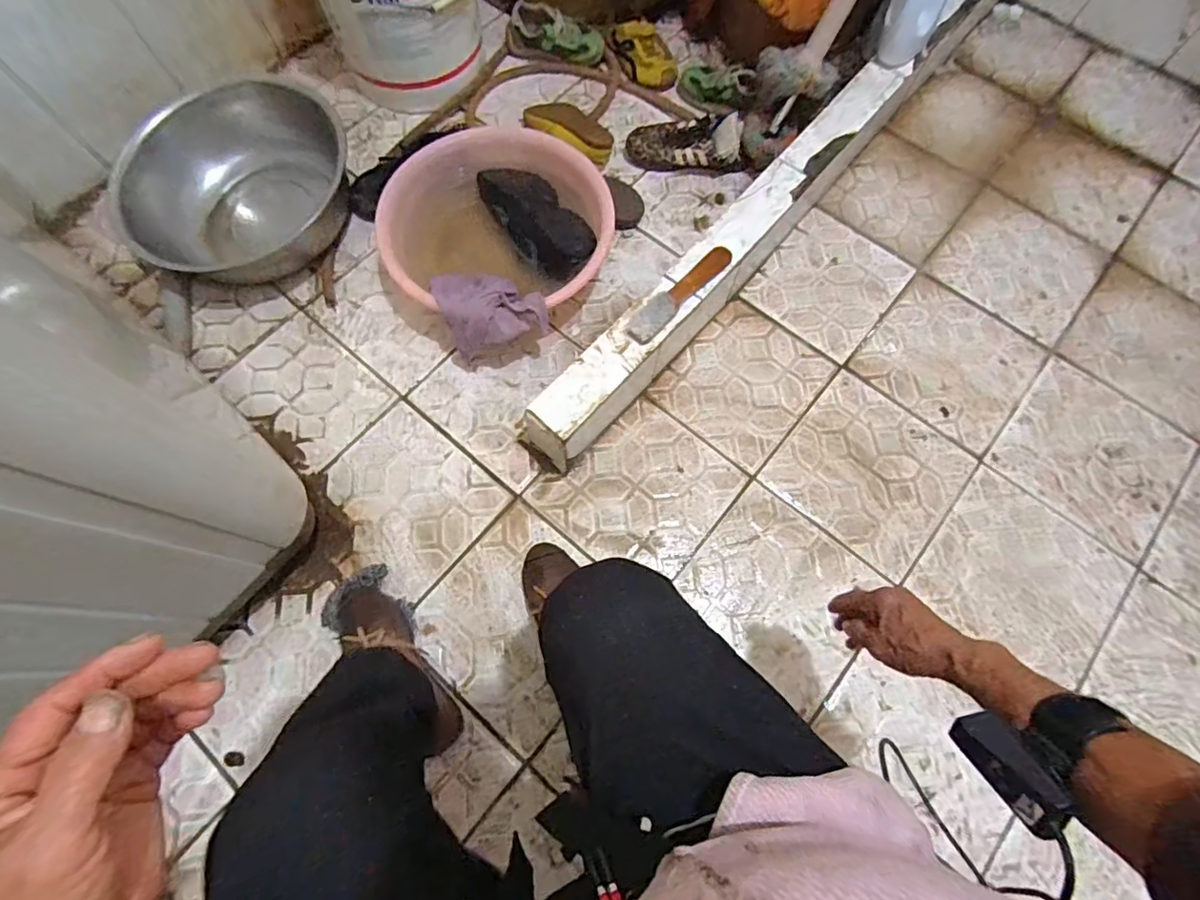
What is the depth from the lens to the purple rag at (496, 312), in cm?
85.9
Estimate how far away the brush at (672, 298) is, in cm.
81.1
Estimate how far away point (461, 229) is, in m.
0.864
